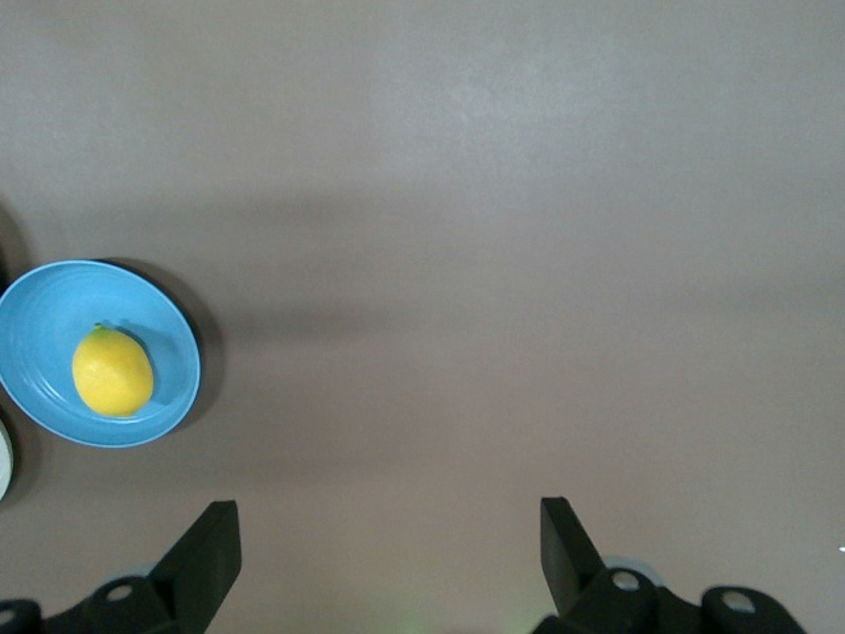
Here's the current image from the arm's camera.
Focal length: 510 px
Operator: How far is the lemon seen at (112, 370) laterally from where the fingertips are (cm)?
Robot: Around 27.5 centimeters left.
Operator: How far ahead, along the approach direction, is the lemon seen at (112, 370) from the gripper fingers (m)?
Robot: 0.307 meters ahead.
